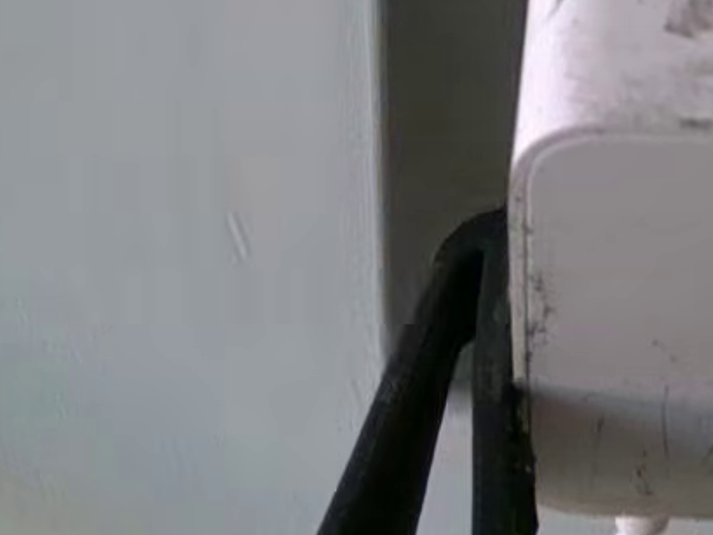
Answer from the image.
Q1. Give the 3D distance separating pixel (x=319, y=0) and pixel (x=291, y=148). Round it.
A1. Somewhere around 2 cm.

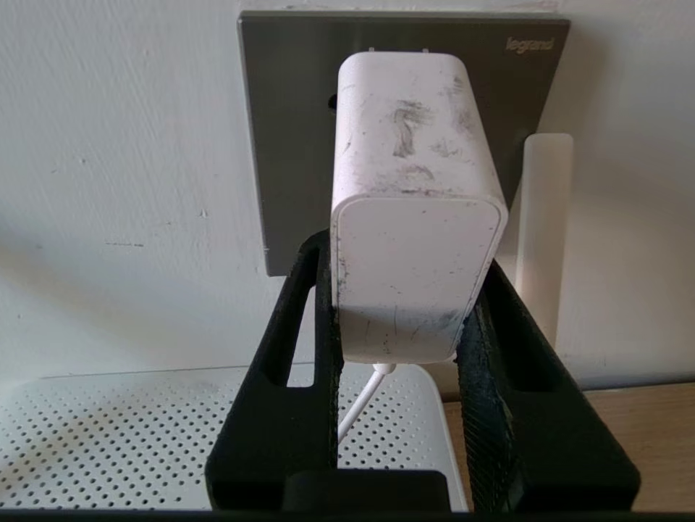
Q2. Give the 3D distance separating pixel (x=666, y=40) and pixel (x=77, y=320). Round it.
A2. Somewhere around 25 cm.

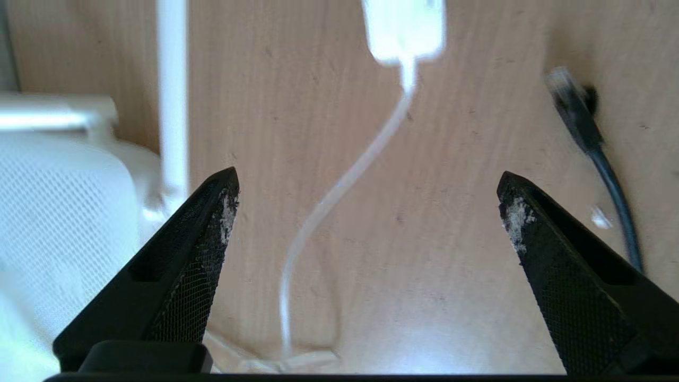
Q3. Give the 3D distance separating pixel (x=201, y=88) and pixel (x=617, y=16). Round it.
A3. Somewhere around 21 cm.

